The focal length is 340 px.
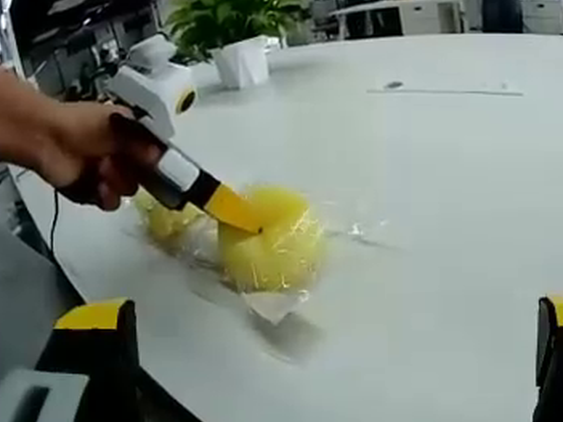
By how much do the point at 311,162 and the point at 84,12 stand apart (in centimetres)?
643.9

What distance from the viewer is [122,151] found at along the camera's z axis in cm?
25.2

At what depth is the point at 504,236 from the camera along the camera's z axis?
22.6cm

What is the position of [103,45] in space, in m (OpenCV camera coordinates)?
(-3.352, -2.752, 4.968)

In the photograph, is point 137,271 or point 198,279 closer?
point 198,279

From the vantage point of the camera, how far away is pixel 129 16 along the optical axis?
5020 mm

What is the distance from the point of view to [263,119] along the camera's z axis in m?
0.615

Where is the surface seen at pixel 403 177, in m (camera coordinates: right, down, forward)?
(0.128, -0.034, 0.340)

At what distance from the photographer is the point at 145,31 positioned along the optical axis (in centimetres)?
527.4

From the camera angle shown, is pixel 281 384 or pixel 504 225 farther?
pixel 504 225

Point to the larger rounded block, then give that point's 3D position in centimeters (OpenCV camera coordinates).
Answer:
(268, 243), at (-1.0, 2.4, 25.4)

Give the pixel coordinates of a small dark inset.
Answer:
[390,85]

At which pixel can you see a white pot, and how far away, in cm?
(243, 68), 83.3 cm

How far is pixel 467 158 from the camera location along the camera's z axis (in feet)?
1.087

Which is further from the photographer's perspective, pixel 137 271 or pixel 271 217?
pixel 137 271

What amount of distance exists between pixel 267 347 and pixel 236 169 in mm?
293

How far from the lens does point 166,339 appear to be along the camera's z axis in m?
0.243

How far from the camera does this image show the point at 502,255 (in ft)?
0.694

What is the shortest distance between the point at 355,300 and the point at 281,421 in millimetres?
100

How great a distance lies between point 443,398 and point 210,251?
0.240m
